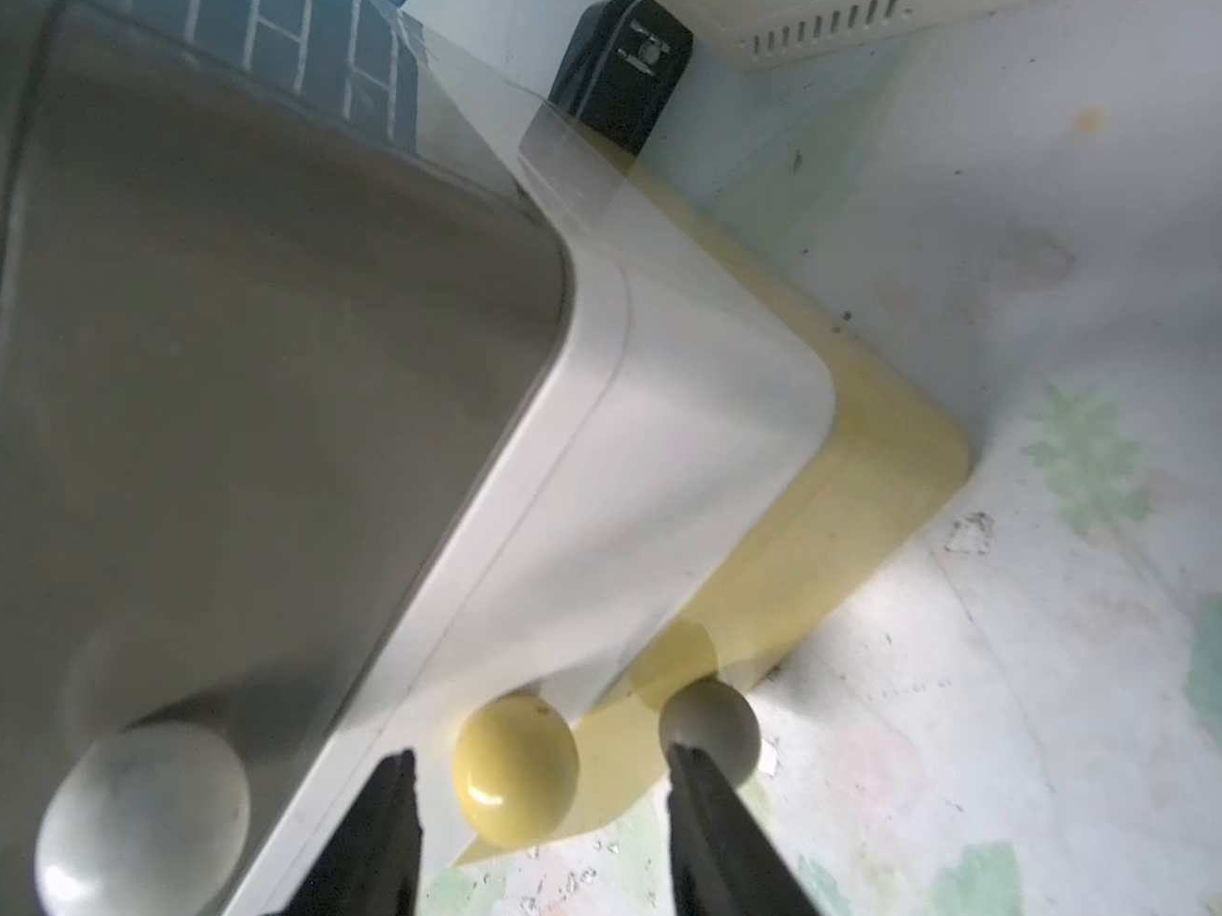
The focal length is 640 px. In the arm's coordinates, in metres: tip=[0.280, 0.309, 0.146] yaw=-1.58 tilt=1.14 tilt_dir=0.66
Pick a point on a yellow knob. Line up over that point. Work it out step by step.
Yellow knob: at (515, 768)
Where the gripper would land: (924, 723)
Gap right in the image: about -0.033 m
Gap up in the image: about -0.005 m
Image right, in the arm's axes = (cos(yaw), sin(yaw)) = (cos(-1.58), sin(-1.58)) = (-0.009, -1.000)
Image up, in the arm's axes = (-sin(yaw), cos(yaw)) = (1.000, -0.009)
Move = gap right * image right + gap up * image up = -0.033 * (-0.009, -1.000) + (-0.005) * (1.000, -0.009) = (-0.005, 0.033) m
Target = tip + move = (0.280, 0.309) + (-0.005, 0.033) = (0.275, 0.342) m
Distance to move = sqrt((-0.005)^2 + 0.033^2) = 0.033 m
Lined up before the move (within 0.02 m)? 0.033 >= 0.02, so no
